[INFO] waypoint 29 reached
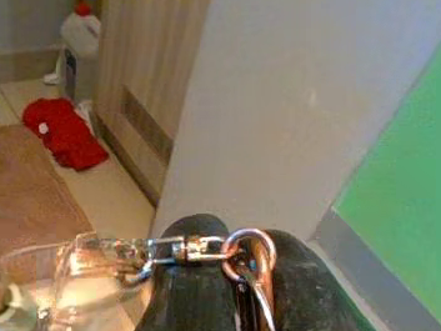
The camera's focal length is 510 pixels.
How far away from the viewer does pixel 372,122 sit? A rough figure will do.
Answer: 431 mm
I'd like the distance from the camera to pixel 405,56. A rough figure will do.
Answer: 393 mm
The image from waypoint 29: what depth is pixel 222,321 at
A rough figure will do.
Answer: 66 mm
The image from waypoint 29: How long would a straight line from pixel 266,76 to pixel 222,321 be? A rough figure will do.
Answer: 477 mm
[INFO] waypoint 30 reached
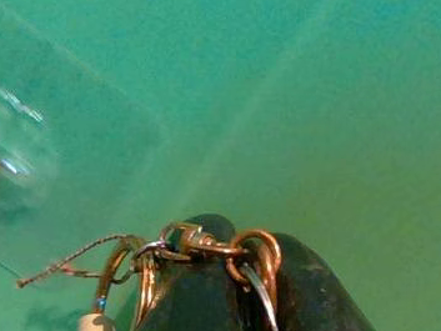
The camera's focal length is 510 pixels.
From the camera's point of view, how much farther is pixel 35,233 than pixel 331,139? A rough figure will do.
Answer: 22 mm
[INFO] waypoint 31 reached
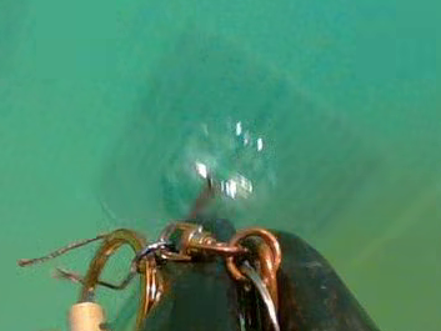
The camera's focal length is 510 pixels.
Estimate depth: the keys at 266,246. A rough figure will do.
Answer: 92 mm
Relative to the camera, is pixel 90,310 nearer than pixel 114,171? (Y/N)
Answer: Y
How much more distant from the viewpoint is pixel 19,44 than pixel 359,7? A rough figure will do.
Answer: 37 mm
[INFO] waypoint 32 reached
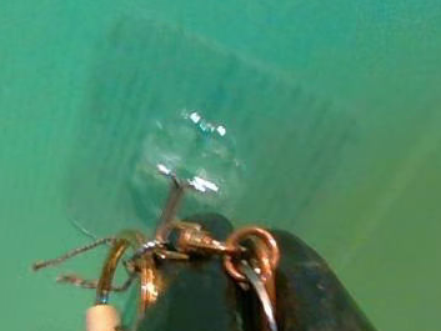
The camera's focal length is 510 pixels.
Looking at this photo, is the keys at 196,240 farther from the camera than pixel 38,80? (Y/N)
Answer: N
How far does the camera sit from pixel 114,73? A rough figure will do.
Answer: 125 mm
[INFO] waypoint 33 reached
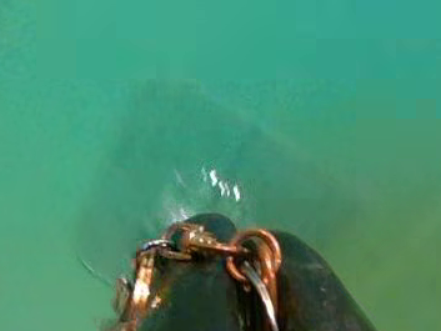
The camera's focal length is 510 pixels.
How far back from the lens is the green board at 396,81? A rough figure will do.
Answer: 111 mm
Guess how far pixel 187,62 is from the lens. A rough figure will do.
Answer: 126 mm
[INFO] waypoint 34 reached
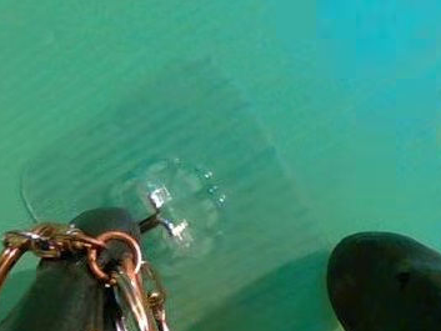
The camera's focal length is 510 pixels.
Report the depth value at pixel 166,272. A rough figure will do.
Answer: 98 mm
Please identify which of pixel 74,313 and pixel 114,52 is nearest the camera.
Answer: pixel 74,313
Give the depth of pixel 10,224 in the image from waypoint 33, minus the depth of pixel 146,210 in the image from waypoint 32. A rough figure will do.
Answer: 23 mm
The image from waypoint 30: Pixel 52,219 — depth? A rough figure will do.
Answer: 125 mm
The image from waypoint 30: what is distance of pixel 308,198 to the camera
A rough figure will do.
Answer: 106 mm
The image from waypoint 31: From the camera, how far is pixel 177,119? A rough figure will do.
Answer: 139 mm
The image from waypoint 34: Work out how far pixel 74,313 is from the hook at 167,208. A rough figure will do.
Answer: 34 mm
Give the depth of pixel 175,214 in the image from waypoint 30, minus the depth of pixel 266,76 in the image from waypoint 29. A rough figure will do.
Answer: -411 mm
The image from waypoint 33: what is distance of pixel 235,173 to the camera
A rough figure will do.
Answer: 126 mm
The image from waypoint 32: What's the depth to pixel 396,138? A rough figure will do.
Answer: 107 mm
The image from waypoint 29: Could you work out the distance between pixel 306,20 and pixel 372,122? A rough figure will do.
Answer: 111 mm
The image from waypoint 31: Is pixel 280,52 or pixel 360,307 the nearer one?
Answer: pixel 360,307
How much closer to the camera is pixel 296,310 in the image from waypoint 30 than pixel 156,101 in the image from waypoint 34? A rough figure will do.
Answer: 27 mm
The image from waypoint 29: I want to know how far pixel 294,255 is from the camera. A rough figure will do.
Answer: 80 mm
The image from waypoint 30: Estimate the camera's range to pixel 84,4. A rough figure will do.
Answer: 111 mm
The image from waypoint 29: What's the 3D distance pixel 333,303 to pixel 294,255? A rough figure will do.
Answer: 12 mm
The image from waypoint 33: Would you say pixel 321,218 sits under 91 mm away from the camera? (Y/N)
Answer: N
